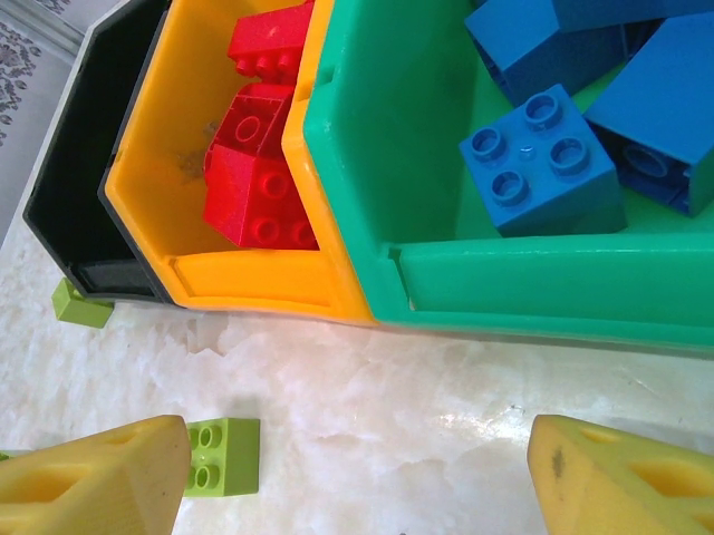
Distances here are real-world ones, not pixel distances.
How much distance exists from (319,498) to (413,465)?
0.148 ft

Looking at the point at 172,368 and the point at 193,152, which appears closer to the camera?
the point at 193,152

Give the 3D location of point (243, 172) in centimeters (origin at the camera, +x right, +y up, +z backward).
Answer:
(-4.1, 3.6, -15.8)

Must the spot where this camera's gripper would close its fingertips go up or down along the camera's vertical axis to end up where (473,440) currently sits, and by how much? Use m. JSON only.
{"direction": "down", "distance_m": 0.020}

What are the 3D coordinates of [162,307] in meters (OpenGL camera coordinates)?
(-0.128, -0.023, -0.288)

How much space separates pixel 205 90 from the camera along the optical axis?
0.719 feet

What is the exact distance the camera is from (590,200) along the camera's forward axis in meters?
0.113

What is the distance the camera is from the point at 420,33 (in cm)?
14.6

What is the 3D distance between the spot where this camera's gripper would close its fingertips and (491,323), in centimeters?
4.9

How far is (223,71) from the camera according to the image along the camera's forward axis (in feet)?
0.743

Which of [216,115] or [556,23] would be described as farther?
[216,115]

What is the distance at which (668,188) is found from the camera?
12.0cm

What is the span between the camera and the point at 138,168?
19.5 centimetres

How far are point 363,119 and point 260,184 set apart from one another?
0.173ft

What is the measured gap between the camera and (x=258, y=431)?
20.2 centimetres

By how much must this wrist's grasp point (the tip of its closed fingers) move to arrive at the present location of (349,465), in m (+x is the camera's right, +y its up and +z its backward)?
(-0.004, -0.040, -0.076)

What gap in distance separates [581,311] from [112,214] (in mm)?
194

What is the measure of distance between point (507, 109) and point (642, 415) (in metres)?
0.119

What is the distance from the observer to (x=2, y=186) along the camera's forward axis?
0.619 metres

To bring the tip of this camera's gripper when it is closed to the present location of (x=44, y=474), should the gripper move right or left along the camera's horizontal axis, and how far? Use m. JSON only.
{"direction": "left", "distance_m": 0.051}

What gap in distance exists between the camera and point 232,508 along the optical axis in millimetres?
199

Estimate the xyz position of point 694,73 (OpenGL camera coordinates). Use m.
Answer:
(0.081, 0.048, -0.105)

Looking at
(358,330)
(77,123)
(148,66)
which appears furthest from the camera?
(77,123)

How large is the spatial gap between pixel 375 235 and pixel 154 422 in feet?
0.235

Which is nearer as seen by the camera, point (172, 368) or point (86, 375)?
point (172, 368)

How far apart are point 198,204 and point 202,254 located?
0.038 meters

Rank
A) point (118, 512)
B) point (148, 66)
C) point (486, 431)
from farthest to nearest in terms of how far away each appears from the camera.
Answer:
point (148, 66), point (486, 431), point (118, 512)
